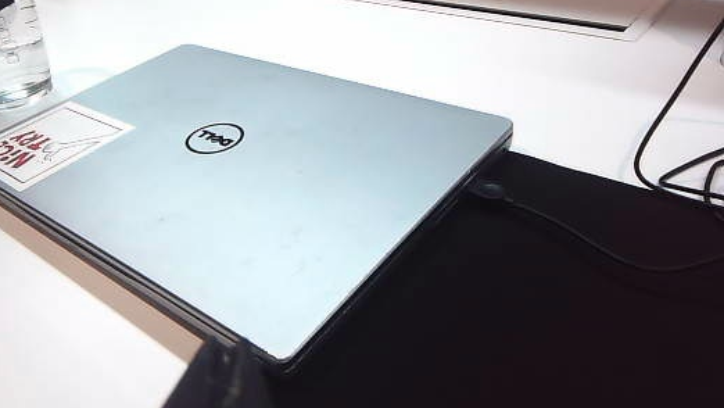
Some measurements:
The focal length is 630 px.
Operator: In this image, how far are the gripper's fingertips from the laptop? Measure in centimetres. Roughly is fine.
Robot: 27 cm.
